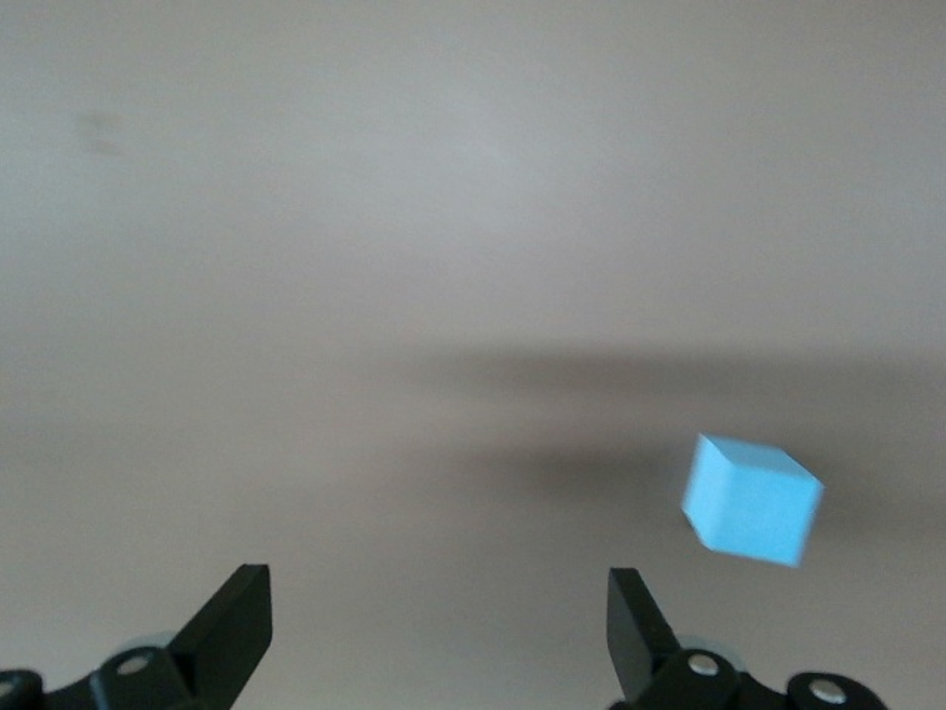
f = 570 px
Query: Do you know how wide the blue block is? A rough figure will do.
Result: around 87 mm
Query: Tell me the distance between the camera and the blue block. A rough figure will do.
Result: around 377 mm
